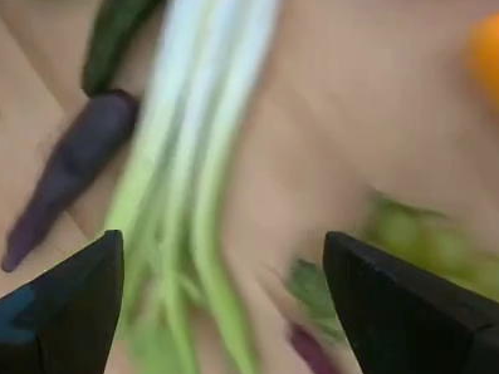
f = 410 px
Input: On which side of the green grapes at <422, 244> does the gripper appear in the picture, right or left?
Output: Left.
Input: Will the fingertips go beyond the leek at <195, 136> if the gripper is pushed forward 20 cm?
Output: Yep.
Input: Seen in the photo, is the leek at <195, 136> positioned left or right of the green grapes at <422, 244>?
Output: Left.
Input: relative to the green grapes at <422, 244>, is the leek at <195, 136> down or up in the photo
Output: Up.
